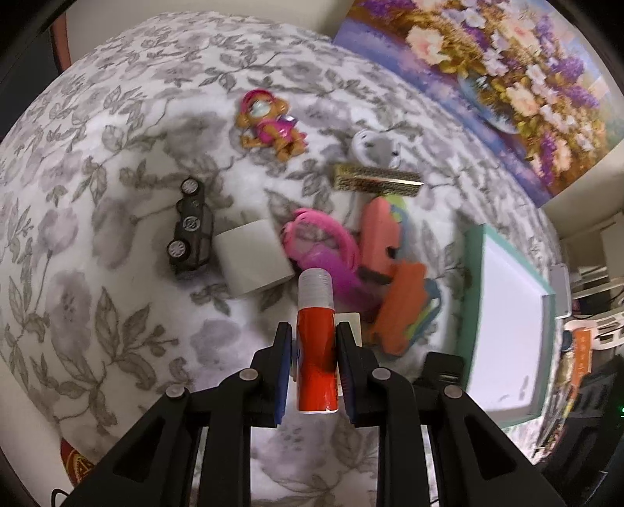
Quick check: width of the white cube-shaped charger? Round it. 4 cm
Is the white cube-shaped charger nearer the camera than the red glue stick, or is it the reverse? the red glue stick
So which is further, the dark toy car or the gold-patterned bar? the gold-patterned bar
